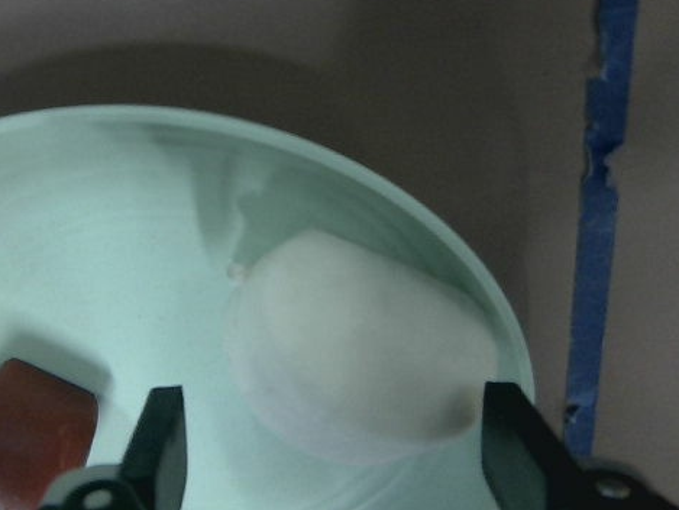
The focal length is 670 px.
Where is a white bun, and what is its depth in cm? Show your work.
Location: (362, 357)
Endpoints: (312, 454), (397, 262)
Span in pixels = √((397 − 312)² + (454 − 262)²) = 210 px
True span ≈ 5.2 cm
Depth = focal length × true span ÷ span in pixels = 670 × 5.2 ÷ 210 = 16.6 cm
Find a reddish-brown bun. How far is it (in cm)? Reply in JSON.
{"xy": [7, 444], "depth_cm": 17.7}
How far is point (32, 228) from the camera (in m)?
0.175
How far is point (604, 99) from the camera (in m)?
0.161
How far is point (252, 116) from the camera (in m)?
0.164
